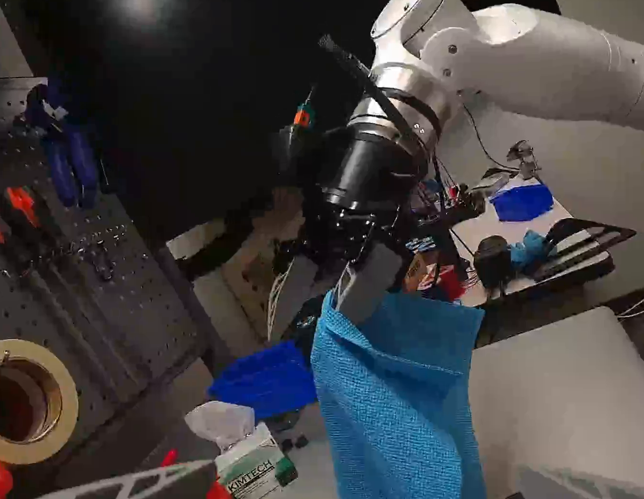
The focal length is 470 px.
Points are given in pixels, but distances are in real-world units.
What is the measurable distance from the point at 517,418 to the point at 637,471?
0.572 ft

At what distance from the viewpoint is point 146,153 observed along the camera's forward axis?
1.995 ft

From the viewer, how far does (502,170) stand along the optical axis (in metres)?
2.188

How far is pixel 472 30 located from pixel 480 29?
13 millimetres

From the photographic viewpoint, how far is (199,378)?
2.680 ft

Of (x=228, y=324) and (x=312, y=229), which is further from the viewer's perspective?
(x=228, y=324)

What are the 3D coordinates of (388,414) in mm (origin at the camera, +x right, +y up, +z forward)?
(43, -106, 291)

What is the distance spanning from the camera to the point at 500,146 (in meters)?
2.217

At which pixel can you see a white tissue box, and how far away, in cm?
(255, 463), 64.9 cm

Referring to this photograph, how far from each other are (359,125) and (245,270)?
0.802 meters

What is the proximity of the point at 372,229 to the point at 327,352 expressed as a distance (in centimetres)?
8.6

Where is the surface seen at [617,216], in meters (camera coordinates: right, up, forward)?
(1.434, 0.197, 2.155)

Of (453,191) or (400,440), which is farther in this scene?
(453,191)

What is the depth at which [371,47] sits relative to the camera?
593mm

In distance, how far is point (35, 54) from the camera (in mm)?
792

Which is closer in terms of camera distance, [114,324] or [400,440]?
[400,440]

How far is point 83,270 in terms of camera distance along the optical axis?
0.657m

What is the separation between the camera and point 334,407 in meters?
0.311
